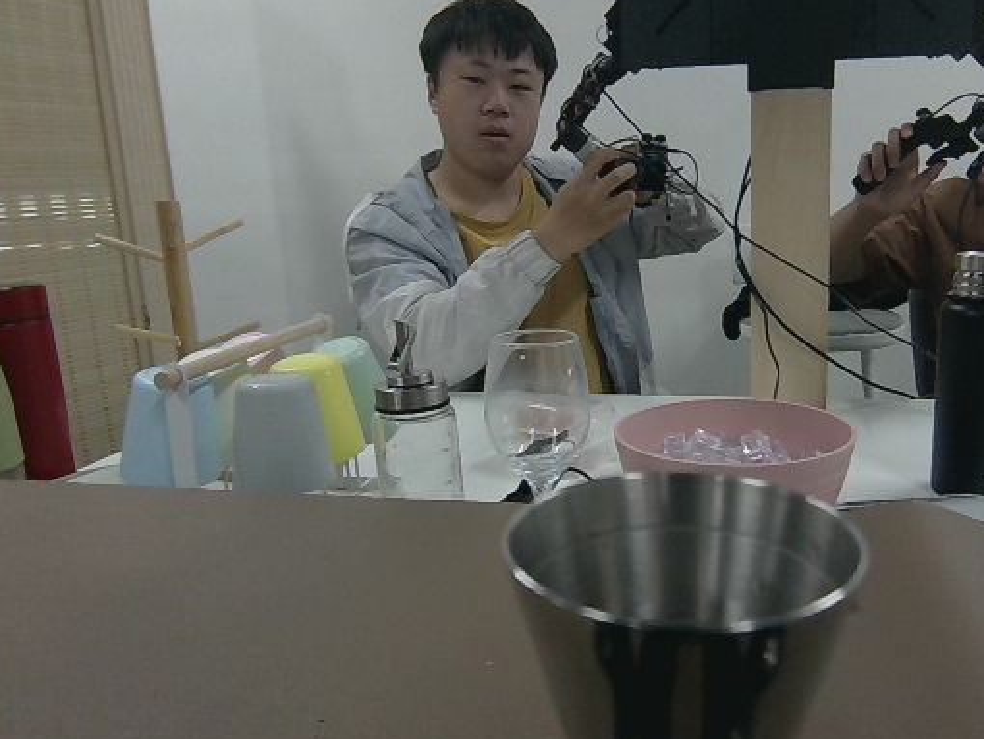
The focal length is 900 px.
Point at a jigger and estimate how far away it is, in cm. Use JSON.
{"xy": [685, 597], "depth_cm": 22.2}
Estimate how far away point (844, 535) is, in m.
0.200
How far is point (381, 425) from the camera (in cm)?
62.6
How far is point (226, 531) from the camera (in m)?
0.528
